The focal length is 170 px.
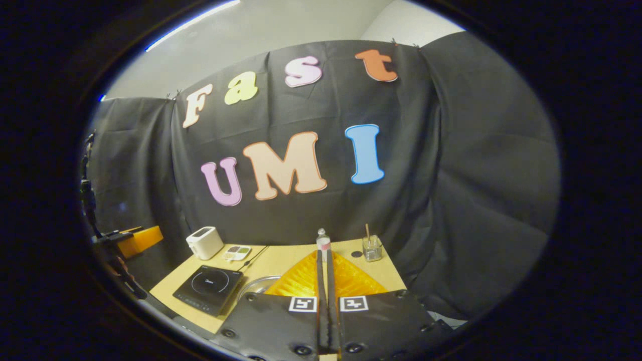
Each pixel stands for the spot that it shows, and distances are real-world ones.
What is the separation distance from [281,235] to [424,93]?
1.18 meters

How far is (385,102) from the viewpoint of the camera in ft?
2.10

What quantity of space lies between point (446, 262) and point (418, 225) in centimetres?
33.3

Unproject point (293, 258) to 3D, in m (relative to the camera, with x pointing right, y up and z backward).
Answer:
(-0.141, -0.424, -0.722)

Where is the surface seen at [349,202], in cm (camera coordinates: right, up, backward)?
(13.9, -10.4, -77.9)

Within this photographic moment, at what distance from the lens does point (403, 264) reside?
33.21 inches

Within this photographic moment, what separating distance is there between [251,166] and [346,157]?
0.47 metres

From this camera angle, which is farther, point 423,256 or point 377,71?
point 423,256

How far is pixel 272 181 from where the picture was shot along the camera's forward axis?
2.473ft

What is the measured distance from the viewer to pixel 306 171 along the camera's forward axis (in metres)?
0.74

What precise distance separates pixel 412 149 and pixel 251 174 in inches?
31.61

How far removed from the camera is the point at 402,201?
77.1cm

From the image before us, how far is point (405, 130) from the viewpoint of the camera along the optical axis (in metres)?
0.67

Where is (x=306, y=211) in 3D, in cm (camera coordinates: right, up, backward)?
(-7.5, -15.7, -79.2)

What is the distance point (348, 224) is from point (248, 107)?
86.3cm

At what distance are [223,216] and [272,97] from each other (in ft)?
2.60

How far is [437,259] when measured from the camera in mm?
676

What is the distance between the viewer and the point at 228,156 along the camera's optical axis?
725 millimetres

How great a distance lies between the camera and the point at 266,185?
75.8cm

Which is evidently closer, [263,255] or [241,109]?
[241,109]
